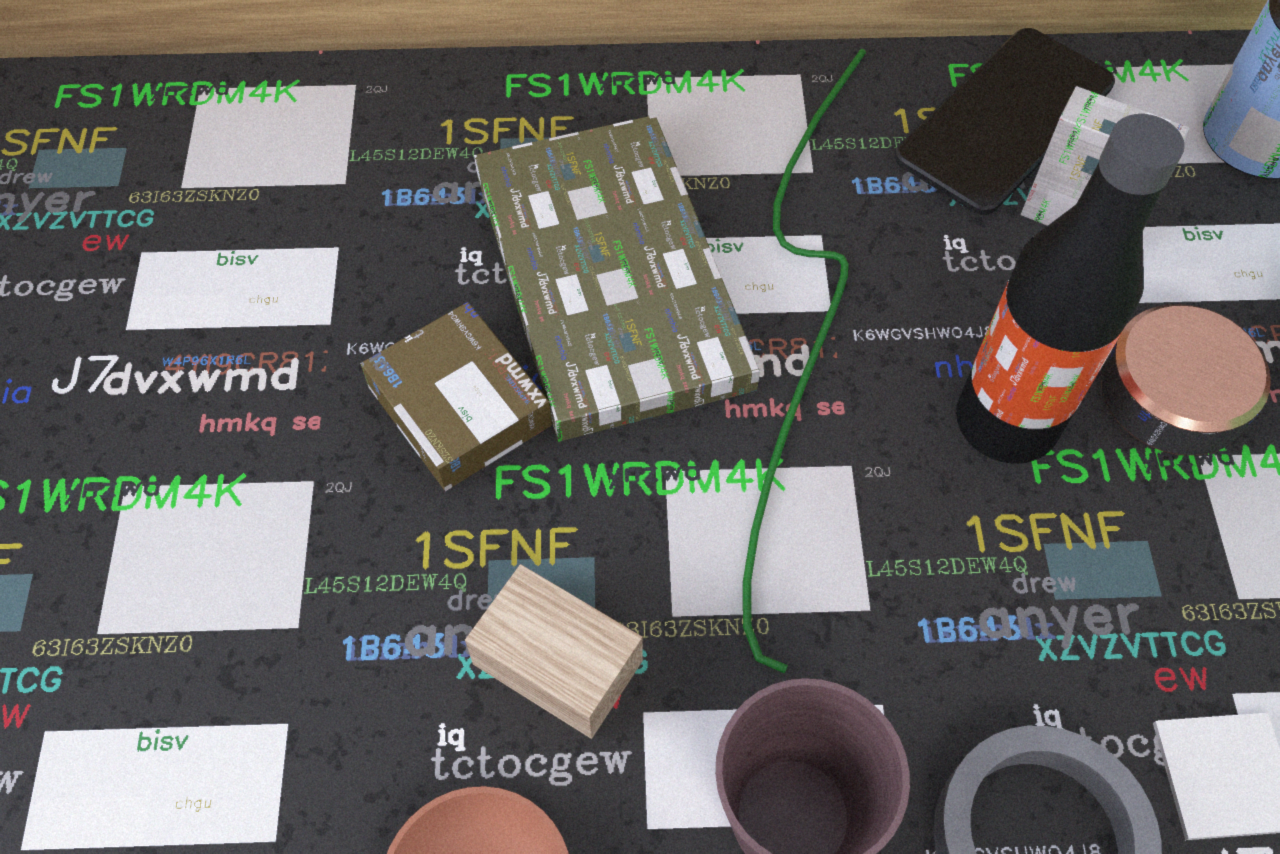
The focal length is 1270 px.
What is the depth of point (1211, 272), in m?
0.78
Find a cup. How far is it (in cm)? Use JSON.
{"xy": [811, 771], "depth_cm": 62.8}
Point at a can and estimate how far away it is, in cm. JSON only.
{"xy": [1185, 379], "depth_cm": 70.4}
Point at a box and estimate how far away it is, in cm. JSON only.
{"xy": [613, 278], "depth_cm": 75.3}
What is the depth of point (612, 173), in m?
0.79
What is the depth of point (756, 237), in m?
0.80
